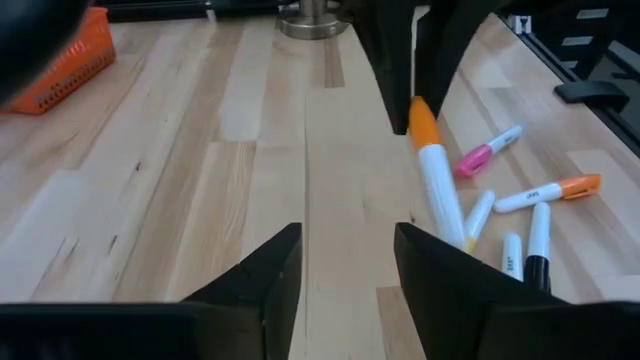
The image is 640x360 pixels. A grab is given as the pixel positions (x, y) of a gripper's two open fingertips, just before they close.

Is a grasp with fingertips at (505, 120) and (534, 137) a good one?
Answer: No

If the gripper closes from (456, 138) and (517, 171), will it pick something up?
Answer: Yes

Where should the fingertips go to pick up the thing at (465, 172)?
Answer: [[473, 141], [502, 167]]

